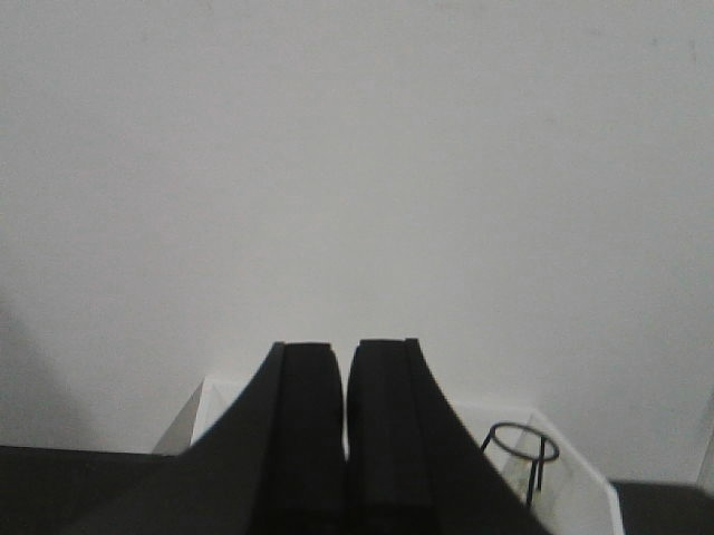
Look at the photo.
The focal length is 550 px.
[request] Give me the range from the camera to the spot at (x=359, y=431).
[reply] about 87 mm
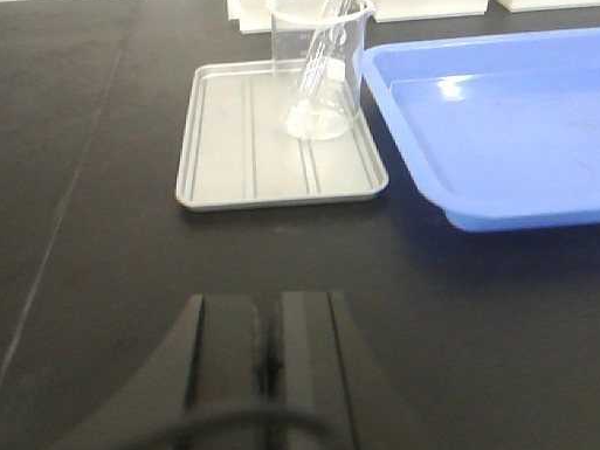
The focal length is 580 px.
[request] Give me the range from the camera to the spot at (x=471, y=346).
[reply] about 297 mm
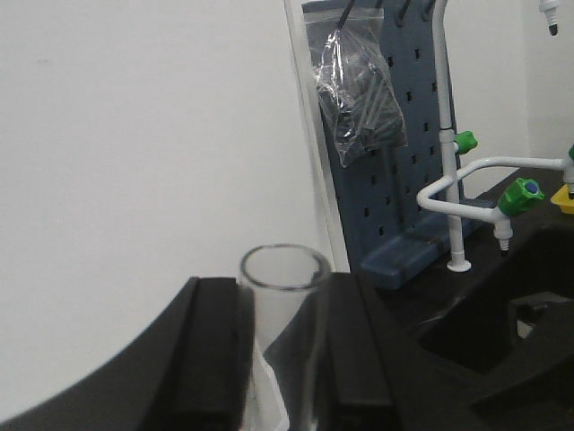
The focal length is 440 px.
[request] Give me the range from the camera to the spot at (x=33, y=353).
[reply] about 565 mm
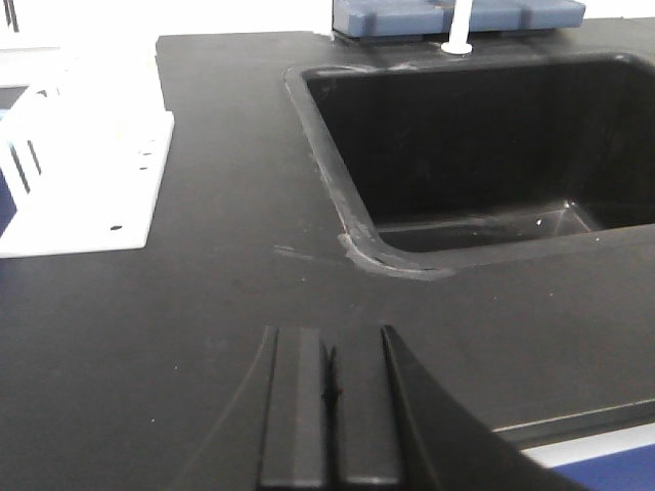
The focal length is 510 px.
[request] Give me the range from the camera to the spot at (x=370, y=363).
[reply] about 107 mm
